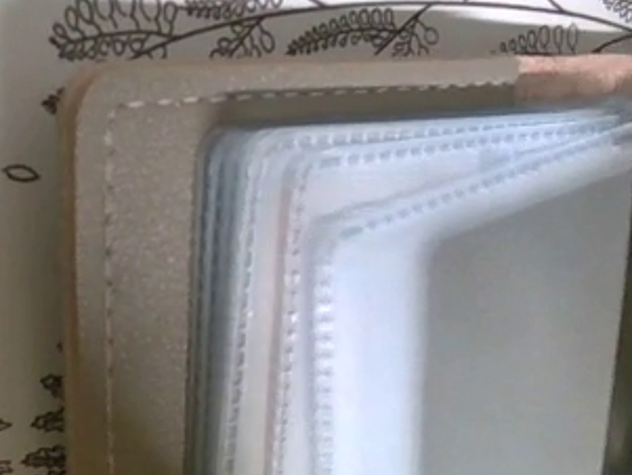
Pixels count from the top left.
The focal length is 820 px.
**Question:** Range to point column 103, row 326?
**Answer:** Approximately 74 millimetres.

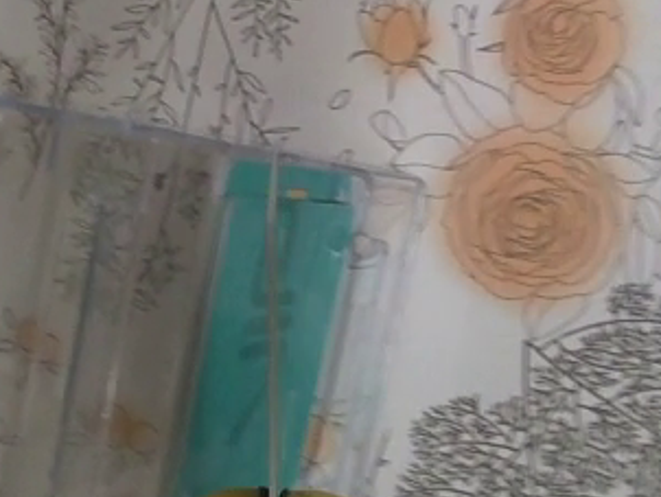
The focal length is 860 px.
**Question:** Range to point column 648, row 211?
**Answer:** Approximately 195 millimetres.

